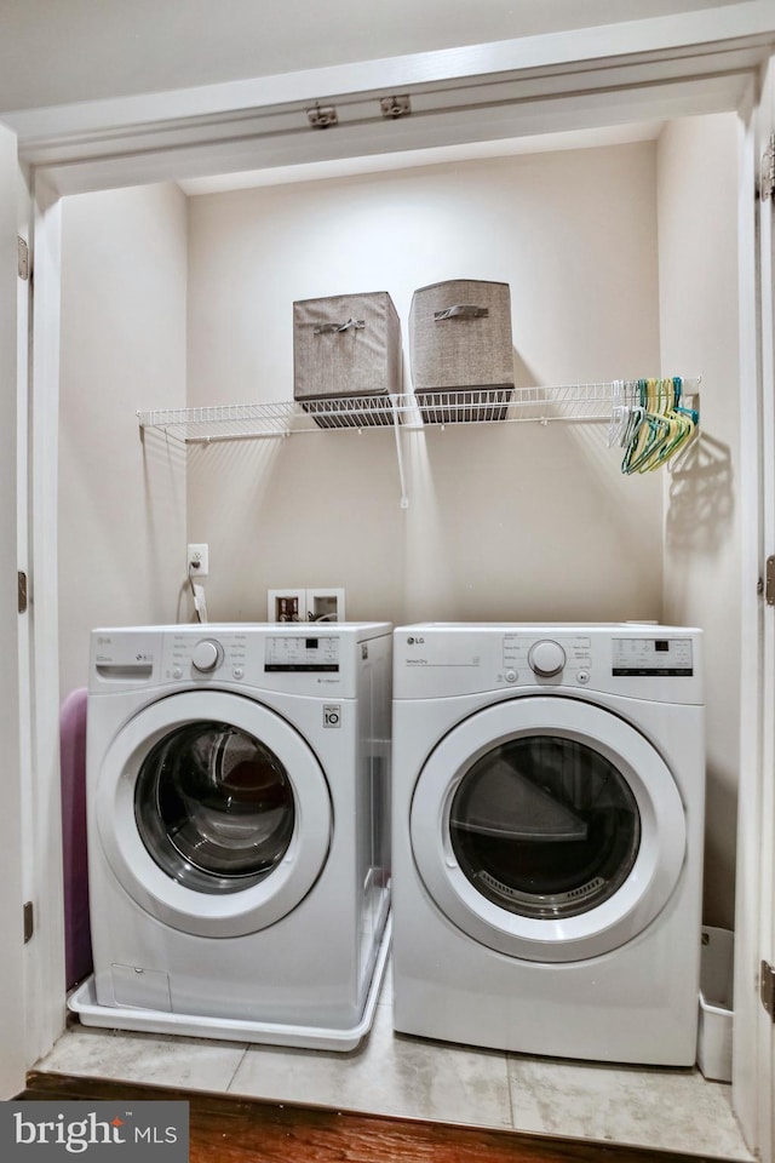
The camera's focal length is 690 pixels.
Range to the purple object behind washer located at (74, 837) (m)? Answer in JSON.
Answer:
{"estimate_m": 1.820}
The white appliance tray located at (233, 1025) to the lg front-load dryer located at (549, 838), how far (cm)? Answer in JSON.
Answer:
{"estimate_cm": 86.7}
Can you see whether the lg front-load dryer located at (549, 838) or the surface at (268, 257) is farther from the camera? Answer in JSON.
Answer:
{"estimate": "surface at (268, 257)"}
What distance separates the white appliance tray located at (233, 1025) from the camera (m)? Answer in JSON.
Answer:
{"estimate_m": 1.632}
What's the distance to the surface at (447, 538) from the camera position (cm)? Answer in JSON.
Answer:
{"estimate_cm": 241.5}
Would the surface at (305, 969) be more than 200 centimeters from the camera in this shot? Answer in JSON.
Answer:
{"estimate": false}
